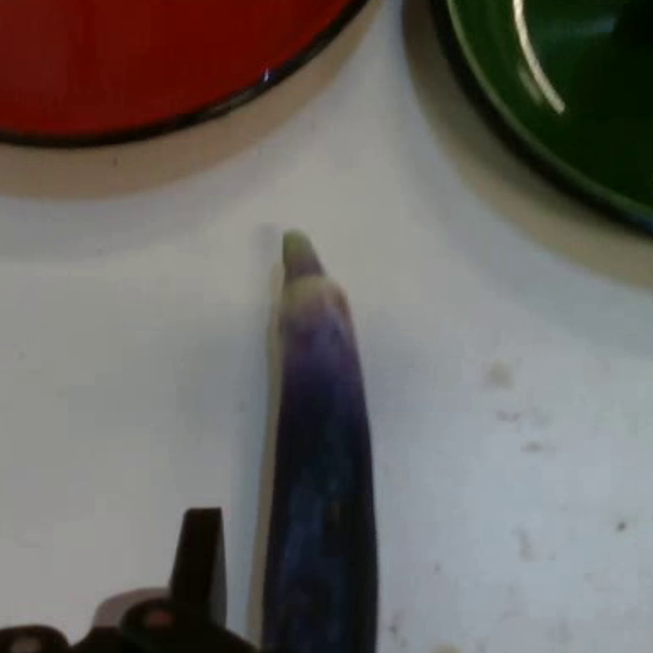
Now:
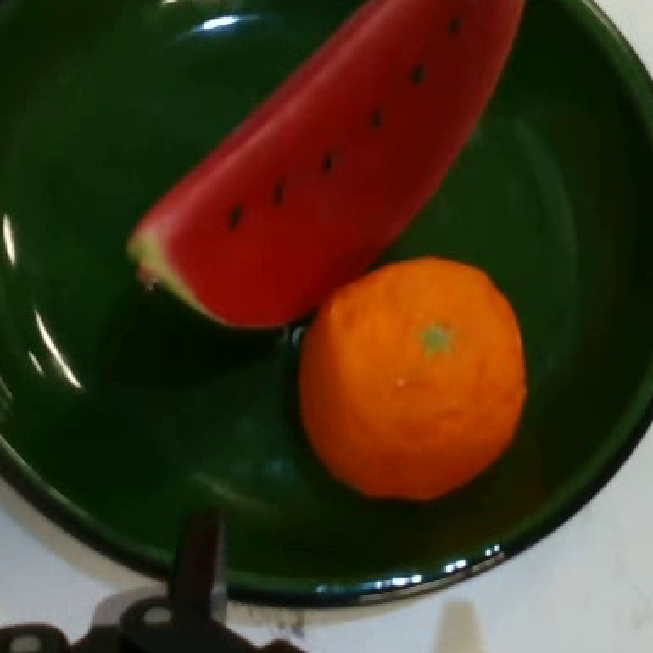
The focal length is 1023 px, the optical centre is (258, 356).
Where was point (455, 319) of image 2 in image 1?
out of view
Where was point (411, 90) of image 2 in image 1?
out of view
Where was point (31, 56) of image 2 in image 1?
out of view
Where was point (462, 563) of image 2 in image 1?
out of view
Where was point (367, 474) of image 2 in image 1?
out of view
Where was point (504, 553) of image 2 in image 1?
out of view
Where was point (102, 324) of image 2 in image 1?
[576, 71]
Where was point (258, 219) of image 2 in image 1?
out of view
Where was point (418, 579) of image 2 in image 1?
out of view
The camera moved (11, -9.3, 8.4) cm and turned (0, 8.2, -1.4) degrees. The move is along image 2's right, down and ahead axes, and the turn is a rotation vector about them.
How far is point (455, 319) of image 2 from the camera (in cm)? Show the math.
Match in image 1: out of view, so can't triangulate
Depth ≈ 26.3 cm
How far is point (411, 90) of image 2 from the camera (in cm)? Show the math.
Match in image 1: out of view, so can't triangulate
Depth ≈ 27.1 cm
